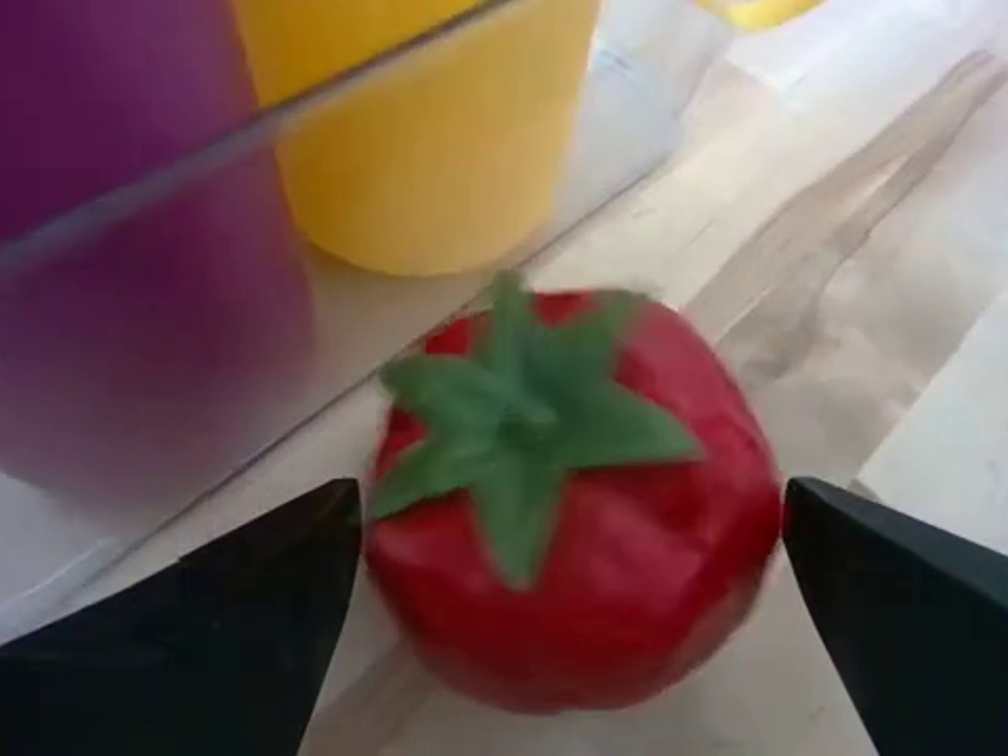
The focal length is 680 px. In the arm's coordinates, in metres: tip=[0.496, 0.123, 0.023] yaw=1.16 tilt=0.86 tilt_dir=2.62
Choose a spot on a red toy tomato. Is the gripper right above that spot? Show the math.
Red toy tomato: pixel (574, 515)
Where the gripper would land: (578, 503)
Error right in the image ~ -0.006 m
Error up in the image ~ -0.010 m
Image right, in the arm's axes = (cos(yaw), sin(yaw)) = (cos(1.16), sin(1.16)) = (0.399, 0.917)
Image up, in the arm's axes = (-sin(yaw), cos(yaw)) = (-0.917, 0.399)
Move = error right * image right + error up * image up = -0.006 * (0.399, 0.917) + (-0.010) * (-0.917, 0.399) = (0.007, -0.009) m
New position = tip + move = (0.496, 0.123) + (0.007, -0.009) = (0.503, 0.114) m
Length of the move = sqrt(0.007**2 + (-0.009)**2) = 0.011 m
Lined up (within 0.02 m)? 0.011 < 0.02, so yes
